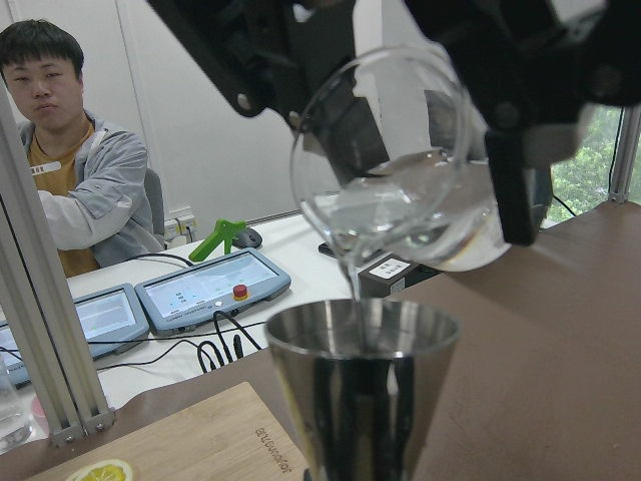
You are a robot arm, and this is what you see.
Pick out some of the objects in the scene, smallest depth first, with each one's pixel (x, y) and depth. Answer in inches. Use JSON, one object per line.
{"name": "aluminum profile post", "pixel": [36, 300], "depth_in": 18.7}
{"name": "wooden cutting board", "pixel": [230, 435], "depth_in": 20.6}
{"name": "black box", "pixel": [394, 274], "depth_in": 37.2}
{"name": "green clamp", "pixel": [224, 230], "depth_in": 45.0}
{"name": "black computer mouse", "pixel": [247, 236], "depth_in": 49.5}

